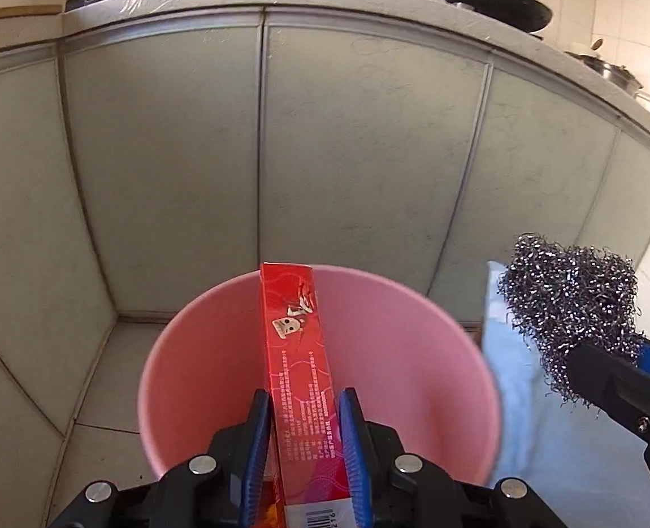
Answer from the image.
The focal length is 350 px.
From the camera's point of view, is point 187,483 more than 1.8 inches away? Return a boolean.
true
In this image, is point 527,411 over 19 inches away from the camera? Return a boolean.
false
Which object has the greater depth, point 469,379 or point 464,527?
point 469,379
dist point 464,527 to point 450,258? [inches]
around 29.7 inches
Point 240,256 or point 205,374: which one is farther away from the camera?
point 240,256
